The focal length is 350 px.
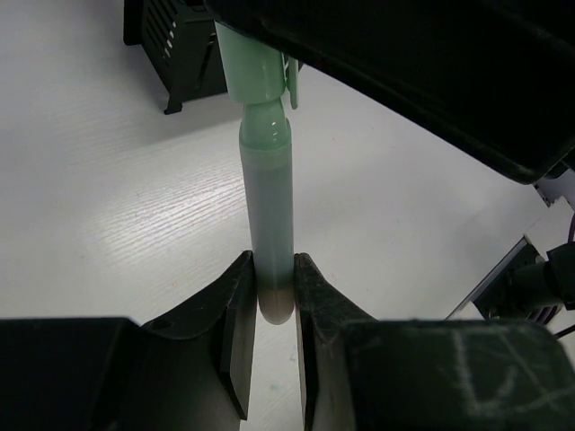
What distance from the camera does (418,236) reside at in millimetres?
495

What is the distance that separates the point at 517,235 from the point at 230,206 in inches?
19.88

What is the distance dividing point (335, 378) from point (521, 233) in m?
0.70

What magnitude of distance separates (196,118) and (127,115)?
7.4 centimetres

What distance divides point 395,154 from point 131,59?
0.38 meters

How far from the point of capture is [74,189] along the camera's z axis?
0.33 metres

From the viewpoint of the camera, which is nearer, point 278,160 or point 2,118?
point 278,160

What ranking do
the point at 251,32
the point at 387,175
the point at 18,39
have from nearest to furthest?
the point at 251,32 < the point at 18,39 < the point at 387,175

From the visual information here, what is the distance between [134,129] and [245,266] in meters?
0.31

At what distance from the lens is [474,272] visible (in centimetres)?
52.0

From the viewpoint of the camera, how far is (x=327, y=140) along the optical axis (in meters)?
0.49

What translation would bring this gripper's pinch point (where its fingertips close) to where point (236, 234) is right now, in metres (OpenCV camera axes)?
(-0.052, -0.001, 0.231)

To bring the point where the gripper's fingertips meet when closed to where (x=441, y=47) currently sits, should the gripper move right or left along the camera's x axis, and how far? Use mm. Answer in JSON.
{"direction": "right", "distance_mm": 36}

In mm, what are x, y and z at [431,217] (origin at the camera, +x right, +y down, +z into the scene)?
(210, -4, 521)

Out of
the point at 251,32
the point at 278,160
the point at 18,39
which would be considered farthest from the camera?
the point at 18,39

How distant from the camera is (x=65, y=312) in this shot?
0.29 meters

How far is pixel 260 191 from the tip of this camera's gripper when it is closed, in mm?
57

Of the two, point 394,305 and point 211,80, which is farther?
point 394,305

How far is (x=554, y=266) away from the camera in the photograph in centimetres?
45.2

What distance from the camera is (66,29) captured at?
38.0cm

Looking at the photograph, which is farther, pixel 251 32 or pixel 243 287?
pixel 243 287

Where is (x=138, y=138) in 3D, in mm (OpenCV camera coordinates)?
(-160, -87, 371)

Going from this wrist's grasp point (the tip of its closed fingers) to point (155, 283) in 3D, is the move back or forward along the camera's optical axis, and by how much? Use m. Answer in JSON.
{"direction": "forward", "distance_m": 0.179}

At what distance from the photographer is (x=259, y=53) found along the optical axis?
0.08m

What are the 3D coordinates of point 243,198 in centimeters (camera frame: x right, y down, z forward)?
(-5.3, -2.4, 39.9)

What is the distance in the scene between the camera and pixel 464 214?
55.8cm

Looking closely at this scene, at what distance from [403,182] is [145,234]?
0.37 m
